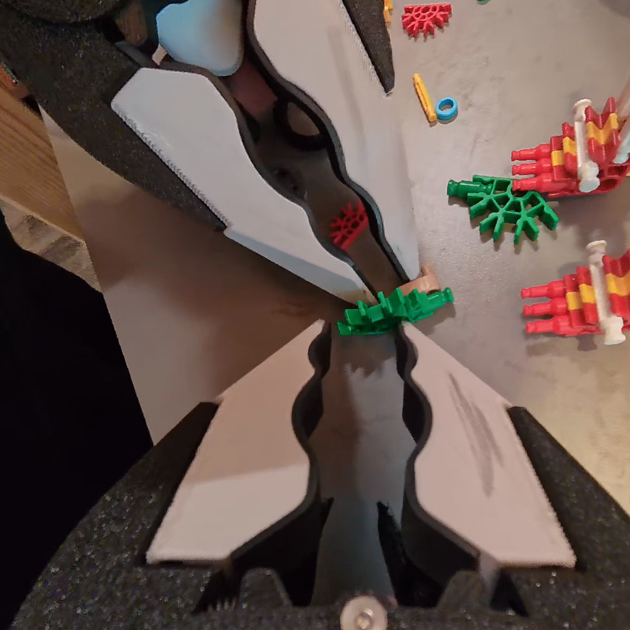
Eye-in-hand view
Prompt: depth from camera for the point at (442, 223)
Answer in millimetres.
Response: 164 mm

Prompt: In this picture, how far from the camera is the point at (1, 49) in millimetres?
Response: 116 mm

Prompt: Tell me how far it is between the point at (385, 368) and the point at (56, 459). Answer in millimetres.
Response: 145 mm

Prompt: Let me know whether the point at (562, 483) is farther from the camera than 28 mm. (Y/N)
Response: Y

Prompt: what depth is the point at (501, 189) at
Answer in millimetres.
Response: 157 mm

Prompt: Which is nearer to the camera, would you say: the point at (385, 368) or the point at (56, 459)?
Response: The point at (385, 368)

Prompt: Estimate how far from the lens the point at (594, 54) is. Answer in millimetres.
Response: 163 mm

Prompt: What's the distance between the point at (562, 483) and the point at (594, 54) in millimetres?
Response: 180 mm

